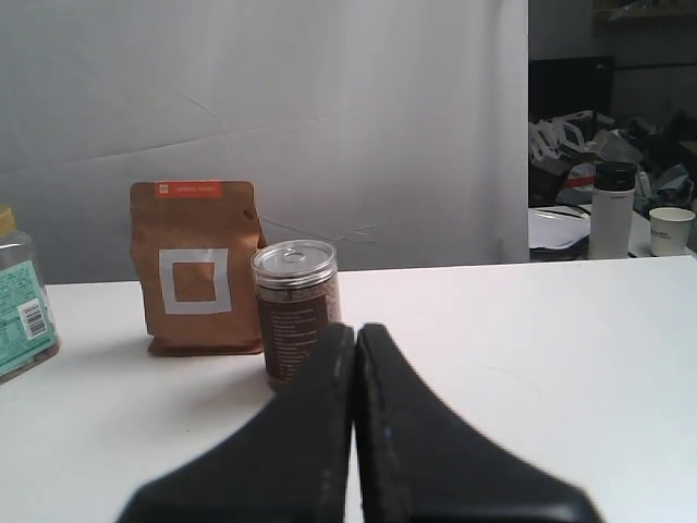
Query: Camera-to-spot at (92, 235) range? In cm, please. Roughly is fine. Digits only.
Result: 99
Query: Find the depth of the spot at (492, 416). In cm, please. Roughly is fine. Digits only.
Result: 44
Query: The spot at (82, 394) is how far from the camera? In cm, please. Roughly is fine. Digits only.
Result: 51
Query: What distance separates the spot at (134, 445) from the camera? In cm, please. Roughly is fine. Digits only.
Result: 44
